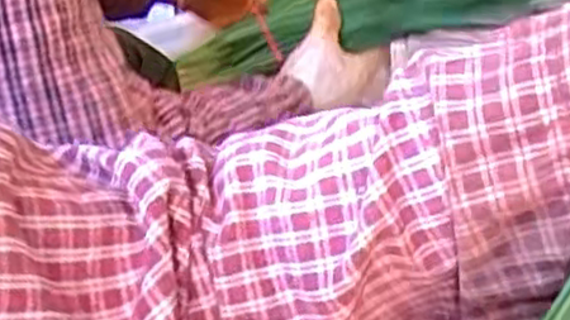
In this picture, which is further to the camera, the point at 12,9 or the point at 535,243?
the point at 12,9

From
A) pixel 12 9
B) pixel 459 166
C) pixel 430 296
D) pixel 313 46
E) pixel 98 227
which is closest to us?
pixel 459 166

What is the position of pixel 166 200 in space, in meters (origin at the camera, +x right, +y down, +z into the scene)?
(-0.042, 0.014, 0.332)

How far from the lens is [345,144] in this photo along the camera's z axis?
33.7cm

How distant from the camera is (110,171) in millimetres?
357

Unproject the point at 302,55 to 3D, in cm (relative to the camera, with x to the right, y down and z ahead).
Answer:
(1.5, -9.2, 76.5)

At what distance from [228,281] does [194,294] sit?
16 millimetres

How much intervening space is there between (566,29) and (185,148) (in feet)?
0.537

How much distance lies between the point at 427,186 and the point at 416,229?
0.061ft

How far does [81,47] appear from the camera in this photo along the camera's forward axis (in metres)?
0.563

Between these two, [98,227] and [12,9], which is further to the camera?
[12,9]

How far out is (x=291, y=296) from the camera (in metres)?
0.342

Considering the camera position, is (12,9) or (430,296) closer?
(430,296)

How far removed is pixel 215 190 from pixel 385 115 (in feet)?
0.252

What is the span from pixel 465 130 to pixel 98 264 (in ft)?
0.461

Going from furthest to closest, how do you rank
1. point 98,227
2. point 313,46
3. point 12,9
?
point 313,46, point 12,9, point 98,227

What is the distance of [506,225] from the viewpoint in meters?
0.308

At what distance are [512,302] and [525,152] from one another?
0.238ft

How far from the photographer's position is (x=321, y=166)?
341 millimetres

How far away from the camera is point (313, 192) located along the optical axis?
33.5cm

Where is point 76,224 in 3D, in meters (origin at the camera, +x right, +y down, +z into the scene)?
(-0.071, 0.022, 0.324)

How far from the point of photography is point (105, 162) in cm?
35.5

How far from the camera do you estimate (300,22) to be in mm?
817
